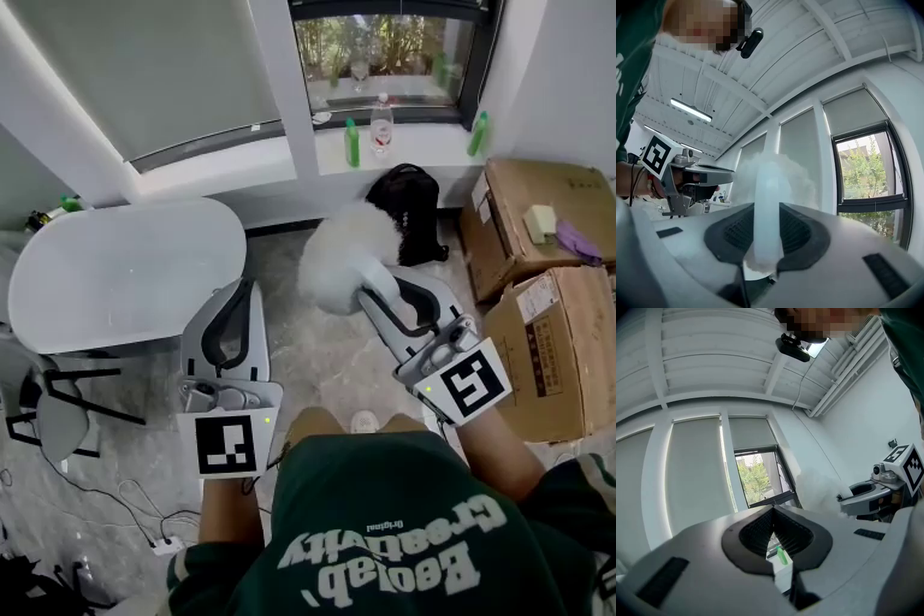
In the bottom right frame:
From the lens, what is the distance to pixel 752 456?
55.50 inches

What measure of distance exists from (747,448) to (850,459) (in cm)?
216.5

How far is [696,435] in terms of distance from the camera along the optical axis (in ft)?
3.337

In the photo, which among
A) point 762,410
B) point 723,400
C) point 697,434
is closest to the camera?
point 697,434

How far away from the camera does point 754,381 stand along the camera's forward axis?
46.94 inches

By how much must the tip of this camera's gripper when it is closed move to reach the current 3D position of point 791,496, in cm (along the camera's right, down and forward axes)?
(29.2, 44.1, 111.6)

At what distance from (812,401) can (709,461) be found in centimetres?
253.5

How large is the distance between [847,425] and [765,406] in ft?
6.058

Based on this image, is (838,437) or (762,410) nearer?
(762,410)

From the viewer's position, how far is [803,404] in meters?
1.751

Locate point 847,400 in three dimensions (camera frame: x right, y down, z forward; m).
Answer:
(1.782, -1.431, 1.461)

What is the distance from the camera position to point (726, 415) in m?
1.112

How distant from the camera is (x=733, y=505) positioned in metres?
0.869

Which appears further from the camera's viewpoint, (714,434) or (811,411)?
(811,411)

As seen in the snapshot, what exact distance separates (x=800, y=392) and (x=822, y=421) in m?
0.990

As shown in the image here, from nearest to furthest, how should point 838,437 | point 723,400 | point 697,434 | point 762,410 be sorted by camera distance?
1. point 697,434
2. point 723,400
3. point 762,410
4. point 838,437

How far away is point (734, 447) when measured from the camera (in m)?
1.168

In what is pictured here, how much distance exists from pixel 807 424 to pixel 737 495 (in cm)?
183.4

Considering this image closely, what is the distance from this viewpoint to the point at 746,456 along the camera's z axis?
1362 mm

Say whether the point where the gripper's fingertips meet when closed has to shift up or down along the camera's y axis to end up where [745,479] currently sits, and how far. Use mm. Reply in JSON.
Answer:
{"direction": "down", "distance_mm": 187}

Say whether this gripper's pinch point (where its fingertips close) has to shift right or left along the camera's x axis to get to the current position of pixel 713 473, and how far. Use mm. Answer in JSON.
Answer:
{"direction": "left", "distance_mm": 644}

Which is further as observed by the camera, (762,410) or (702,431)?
(762,410)

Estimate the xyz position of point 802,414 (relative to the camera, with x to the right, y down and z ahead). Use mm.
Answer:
(735, -1087, 1878)

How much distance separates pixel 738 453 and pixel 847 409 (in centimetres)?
248.8

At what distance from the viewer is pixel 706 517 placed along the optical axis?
725 millimetres

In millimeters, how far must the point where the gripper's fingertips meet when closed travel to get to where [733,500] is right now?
922

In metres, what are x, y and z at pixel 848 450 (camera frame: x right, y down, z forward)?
(1.769, -0.250, 1.659)
